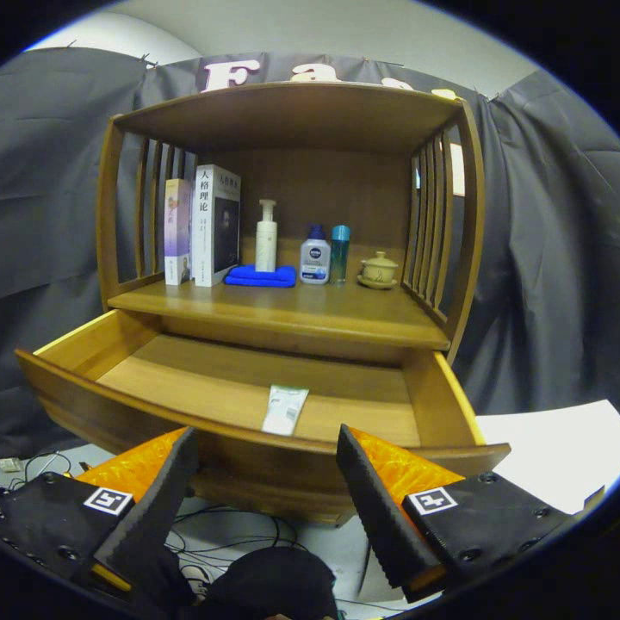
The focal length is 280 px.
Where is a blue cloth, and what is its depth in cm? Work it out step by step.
Location: (280, 278)
Opposite edges: (227, 275), (295, 276)
Size in pixels = √((295 - 227)² + (276 - 275)²) = 68 px
Real size ≈ 13.3 cm
Distance = focal length × real size / size in pixels = 280 × 13.3 / 68 = 54.8 cm
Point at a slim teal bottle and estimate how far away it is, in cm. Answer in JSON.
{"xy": [341, 233], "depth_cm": 53.0}
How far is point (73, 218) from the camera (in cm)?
74.1
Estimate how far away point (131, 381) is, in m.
0.387
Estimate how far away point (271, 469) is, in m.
0.173
